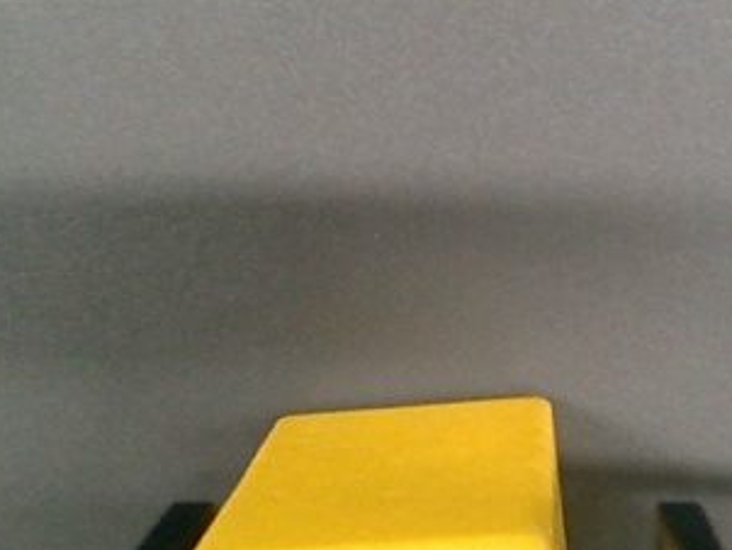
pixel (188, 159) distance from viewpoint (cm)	16.6
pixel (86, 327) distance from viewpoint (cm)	17.7
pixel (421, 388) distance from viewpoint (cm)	16.9
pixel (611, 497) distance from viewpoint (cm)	16.9
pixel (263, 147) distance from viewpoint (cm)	16.4
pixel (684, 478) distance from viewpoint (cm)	16.6
